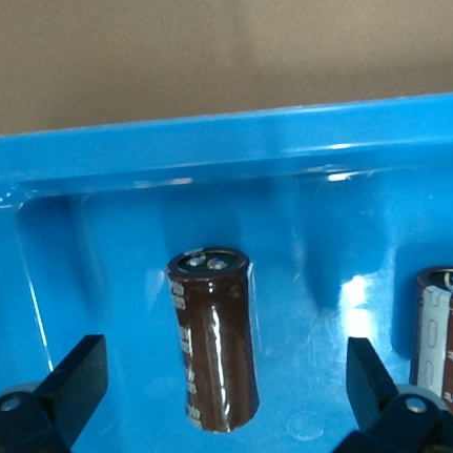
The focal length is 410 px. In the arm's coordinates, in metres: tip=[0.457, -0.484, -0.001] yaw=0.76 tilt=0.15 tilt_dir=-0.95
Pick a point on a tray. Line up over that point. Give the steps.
Tray: at (46, 234)
Where the gripper would land: (226, 359)
Offset right in the picture ~ -0.069 m
Offset up in the picture ~ 0.053 m
Picture right, in the arm's axes = (cos(yaw), sin(yaw)) = (cos(0.76), sin(0.76)) = (0.725, 0.689)
Picture up, in the arm's axes = (-sin(yaw), cos(yaw)) = (-0.689, 0.725)
Move = offset right * picture right + offset up * picture up = -0.069 * (0.725, 0.689) + 0.053 * (-0.689, 0.725) = (-0.087, -0.009) m
Target = tip + move = (0.457, -0.484) + (-0.087, -0.009) = (0.370, -0.493) m
Distance to move = sqrt((-0.087)**2 + (-0.009)**2) = 0.087 m
Lined up to begin with (within 0.02 m)? 0.087 >= 0.02, so no
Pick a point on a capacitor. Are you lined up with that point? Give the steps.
Capacitor: at (210, 279)
Where the gripper would land: (226, 359)
Offset right in the picture ~ -0.002 m
Offset up in the picture ~ 0.045 m
Picture right, in the arm's axes = (cos(yaw), sin(yaw)) = (cos(0.76), sin(0.76)) = (0.725, 0.689)
Picture up, in the arm's axes = (-sin(yaw), cos(yaw)) = (-0.689, 0.725)
Move = offset right * picture right + offset up * picture up = -0.002 * (0.725, 0.689) + 0.045 * (-0.689, 0.725) = (-0.032, 0.031) m
Target = tip + move = (0.457, -0.484) + (-0.032, 0.031) = (0.425, -0.453) m
Distance to move = sqrt((-0.032)**2 + 0.031**2) = 0.045 m
Lined up (within 0.02 m)? 0.045 >= 0.02, so no
